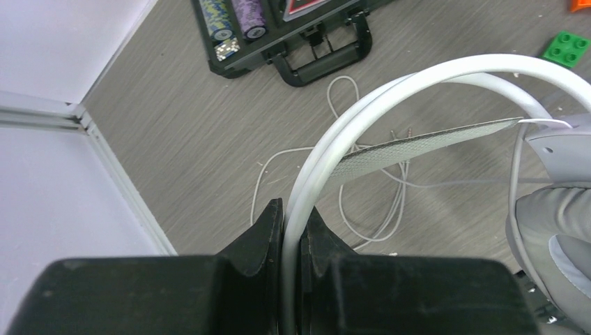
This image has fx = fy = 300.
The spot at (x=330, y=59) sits 42cm from the camera.
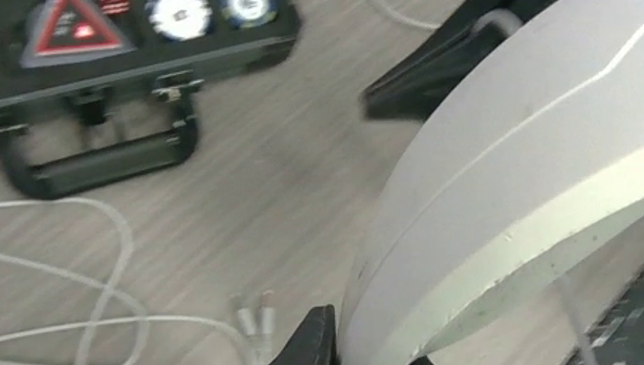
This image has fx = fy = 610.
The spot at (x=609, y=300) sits 54cm from the camera.
